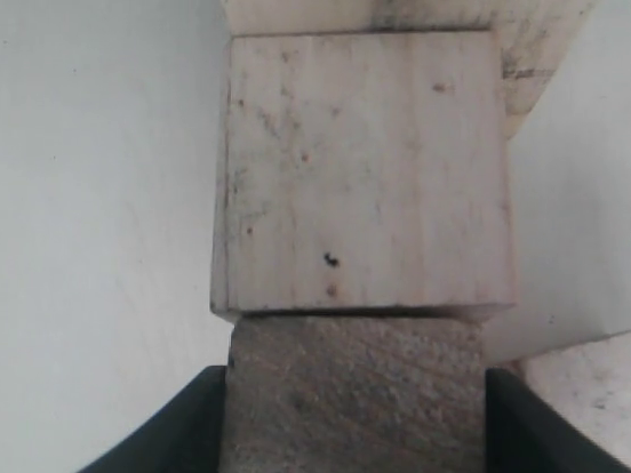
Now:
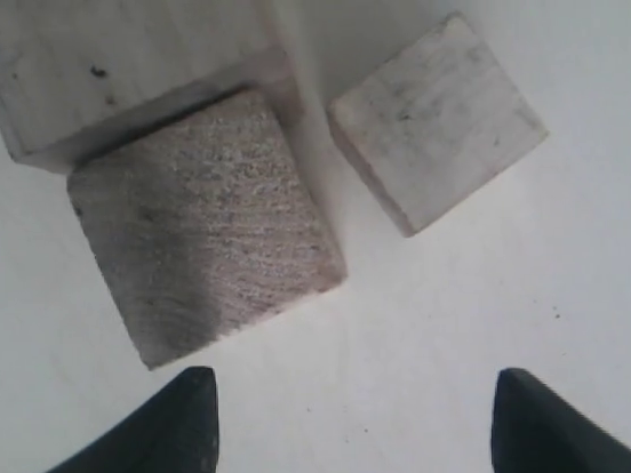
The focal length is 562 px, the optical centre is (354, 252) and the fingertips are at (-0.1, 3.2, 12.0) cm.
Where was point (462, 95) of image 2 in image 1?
out of view
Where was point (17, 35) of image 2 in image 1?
[268, 195]
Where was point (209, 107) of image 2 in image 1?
[418, 320]
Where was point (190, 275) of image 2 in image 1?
out of view
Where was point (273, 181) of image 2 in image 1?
[455, 437]
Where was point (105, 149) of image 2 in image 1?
[291, 312]
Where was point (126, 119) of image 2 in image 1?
[334, 309]
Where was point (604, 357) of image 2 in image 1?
out of view
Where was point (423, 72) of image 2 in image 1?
out of view
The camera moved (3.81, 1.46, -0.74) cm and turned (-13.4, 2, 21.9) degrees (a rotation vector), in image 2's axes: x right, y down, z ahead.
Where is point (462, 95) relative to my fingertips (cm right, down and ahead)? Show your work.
In image 1: out of view, so can't triangulate
Depth ≈ 12.9 cm
Right of the camera = (x - centre x) × depth / focal length = (462 - 354) × 12.9 / 562 = 2.5 cm
Down from the camera = (y - centre y) × depth / focal length = (95 - 252) × 12.9 / 562 = -3.6 cm
Offset = (right, down, depth) - fingertips = (2.5, -3.6, 12.9) - (-0.1, 3.2, 12.0) = (2.6, -6.8, 0.9) cm
Between the fingers? no
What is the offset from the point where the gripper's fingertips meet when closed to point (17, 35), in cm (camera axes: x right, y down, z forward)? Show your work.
In image 1: (268, 195)
Lens distortion: small
Corrected for the turn = (268, 195) rotated by (13.4, -2, -21.9) degrees = (202, 102)
Disparity in x = 202 - 17 = 185 px
Pixels from centre = 202 - 354 = -152 px
Depth = (focal length × move right - pixels from centre × move ahead) / disparity = (562 × 3.81 - (-152) × (-0.74)) / 185 = (2141.22 - 112.48) / 185 = 2028.74 / 185 = 11.0 cm
Right of the camera = (x - centre x) × depth / focal length = (17 - 354) × 11.0 / 562 = -6.6 cm
Down from the camera = (y - centre y) × depth / focal length = (35 - 252) × 11.0 / 562 = -4.2 cm
Offset = (right, down, depth) - fingertips = (-6.6, -4.2, 11.0) - (-0.1, 3.2, 12.0) = (-6.5, -7.4, -1.0) cm
Between the fingers? no
